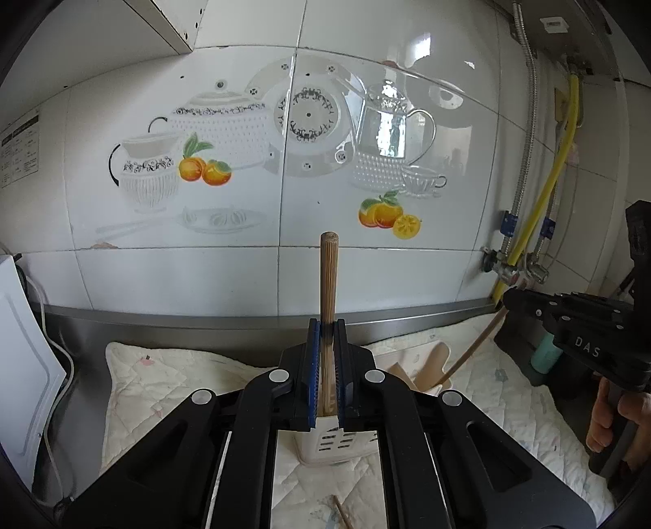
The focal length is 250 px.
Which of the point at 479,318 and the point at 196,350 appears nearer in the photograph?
the point at 196,350

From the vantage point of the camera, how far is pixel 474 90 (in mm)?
269

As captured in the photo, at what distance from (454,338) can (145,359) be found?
0.55 metres

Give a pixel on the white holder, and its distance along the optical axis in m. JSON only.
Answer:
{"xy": [326, 442], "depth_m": 0.217}

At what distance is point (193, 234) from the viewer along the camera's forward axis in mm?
278

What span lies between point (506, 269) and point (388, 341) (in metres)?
0.25

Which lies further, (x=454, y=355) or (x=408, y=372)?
(x=454, y=355)

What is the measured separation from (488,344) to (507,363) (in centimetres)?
7.3

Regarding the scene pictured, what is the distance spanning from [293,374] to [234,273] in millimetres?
261

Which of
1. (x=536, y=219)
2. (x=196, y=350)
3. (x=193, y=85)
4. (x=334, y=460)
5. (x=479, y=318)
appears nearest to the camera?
(x=193, y=85)

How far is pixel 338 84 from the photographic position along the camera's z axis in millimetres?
240

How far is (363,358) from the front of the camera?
89 mm

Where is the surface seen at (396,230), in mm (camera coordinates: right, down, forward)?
(97, -46, 344)

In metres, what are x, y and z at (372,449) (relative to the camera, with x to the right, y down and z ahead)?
(0.057, 0.242, 0.258)

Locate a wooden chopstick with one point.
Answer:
[328, 285]

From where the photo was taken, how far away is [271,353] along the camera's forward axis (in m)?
0.35

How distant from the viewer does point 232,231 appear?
291 mm

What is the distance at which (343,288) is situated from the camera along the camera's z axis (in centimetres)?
36.5

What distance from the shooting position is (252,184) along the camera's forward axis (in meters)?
0.27
